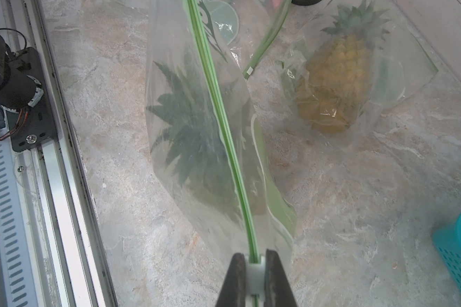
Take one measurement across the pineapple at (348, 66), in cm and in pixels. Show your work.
Physical size ≈ 10.0 cm
Edge pixels: (314, 53), (372, 76)
Apparent size = √((372 − 314)² + (76 − 53)²) = 62 px
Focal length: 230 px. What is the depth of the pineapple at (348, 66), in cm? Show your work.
Depth = focal length × physical size / apparent size = 230 × 10.0 / 62 = 37.1 cm
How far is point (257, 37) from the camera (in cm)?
50.9
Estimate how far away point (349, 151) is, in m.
0.427
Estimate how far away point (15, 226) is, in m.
0.385
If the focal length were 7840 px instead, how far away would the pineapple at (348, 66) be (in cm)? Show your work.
Depth = focal length × physical size / apparent size = 7840 × 10.0 / 62 = 1264.5 cm
